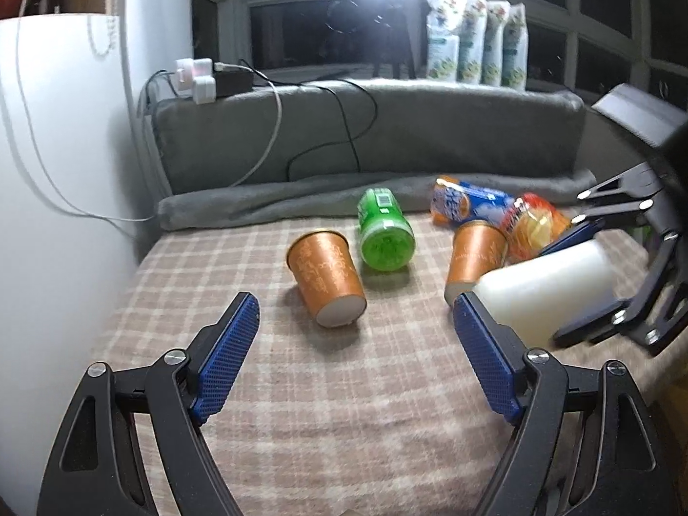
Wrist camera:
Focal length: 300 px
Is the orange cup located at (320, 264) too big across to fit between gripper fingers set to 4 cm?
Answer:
Yep.
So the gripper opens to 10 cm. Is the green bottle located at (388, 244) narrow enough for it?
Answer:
Yep.
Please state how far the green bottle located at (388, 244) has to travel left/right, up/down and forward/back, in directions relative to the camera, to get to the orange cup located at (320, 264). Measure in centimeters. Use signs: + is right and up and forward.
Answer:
(-7.1, -1.4, -5.7)
